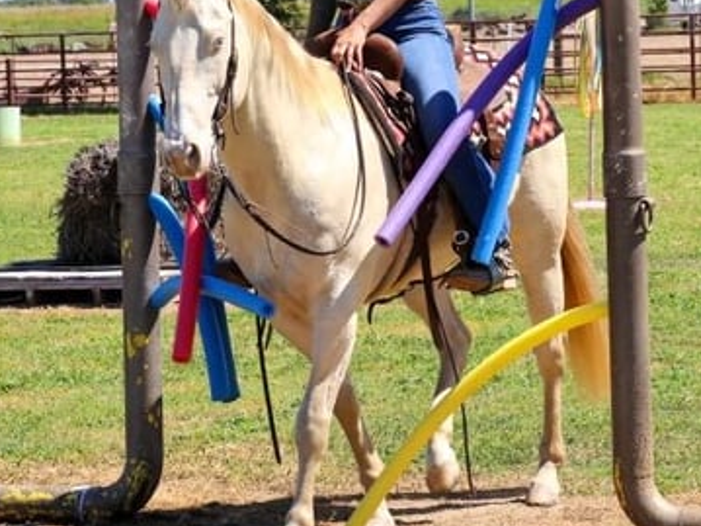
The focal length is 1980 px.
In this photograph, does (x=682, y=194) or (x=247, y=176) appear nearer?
(x=247, y=176)

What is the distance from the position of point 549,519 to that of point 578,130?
2259 centimetres

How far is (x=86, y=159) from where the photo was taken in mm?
12654

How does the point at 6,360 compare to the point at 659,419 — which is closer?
the point at 659,419

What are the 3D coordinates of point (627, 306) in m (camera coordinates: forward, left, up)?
(6.33, -0.89, -0.14)

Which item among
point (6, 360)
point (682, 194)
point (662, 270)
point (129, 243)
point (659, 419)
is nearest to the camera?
point (129, 243)

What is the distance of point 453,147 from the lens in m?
6.37

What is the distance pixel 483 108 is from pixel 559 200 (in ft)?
3.53

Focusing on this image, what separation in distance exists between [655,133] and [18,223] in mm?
12349

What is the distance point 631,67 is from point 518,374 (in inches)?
158

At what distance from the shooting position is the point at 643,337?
636 centimetres

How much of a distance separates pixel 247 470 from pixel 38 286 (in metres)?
4.82

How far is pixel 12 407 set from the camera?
9469 millimetres

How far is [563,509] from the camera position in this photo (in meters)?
7.07

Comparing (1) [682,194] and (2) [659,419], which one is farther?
(1) [682,194]

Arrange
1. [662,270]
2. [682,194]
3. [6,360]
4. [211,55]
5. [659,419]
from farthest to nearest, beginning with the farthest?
1. [682,194]
2. [662,270]
3. [6,360]
4. [659,419]
5. [211,55]

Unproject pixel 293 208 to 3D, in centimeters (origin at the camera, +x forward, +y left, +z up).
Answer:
(629, 18, 17)

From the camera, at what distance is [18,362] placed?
35.0 feet

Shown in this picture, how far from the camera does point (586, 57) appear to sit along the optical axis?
35.7ft

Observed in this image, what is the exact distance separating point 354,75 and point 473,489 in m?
1.72

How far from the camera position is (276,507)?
732 centimetres

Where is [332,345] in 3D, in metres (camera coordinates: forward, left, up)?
(6.36, 0.06, -0.26)

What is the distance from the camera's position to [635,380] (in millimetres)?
6361
